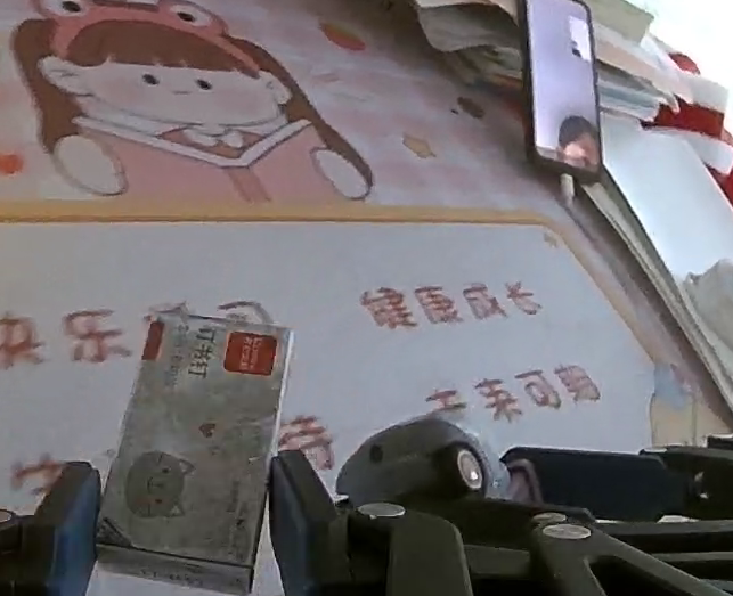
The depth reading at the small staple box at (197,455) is 142 mm.
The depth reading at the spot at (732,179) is 1206 mm.
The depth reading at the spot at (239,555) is 131 mm.
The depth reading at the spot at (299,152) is 497 mm.
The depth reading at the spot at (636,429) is 475 mm.
